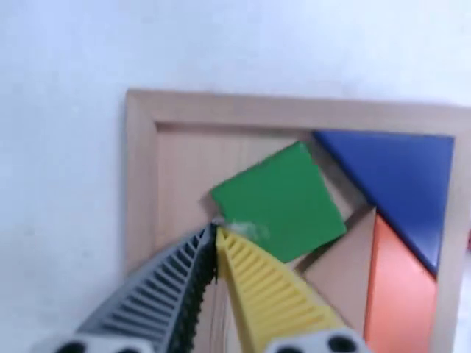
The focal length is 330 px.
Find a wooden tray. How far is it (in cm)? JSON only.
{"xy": [140, 177], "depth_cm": 11.3}
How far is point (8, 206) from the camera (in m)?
0.116
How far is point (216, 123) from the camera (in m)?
0.112
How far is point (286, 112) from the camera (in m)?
0.111
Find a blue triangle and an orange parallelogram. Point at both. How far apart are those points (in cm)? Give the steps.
Blue triangle: at (397, 177), depth: about 11.2 cm
Orange parallelogram: at (401, 287), depth: about 11.6 cm
Offset in the image plane: about 3.9 cm
Depth offset = 11.6 - 11.2 = 0.4 cm
Straight-line distance = sqrt(offset in the image plane^2 + depth offset^2) = sqrt(3.9^2 + 0.4^2) = 3.9 cm
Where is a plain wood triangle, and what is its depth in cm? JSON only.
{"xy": [342, 257], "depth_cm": 11.5}
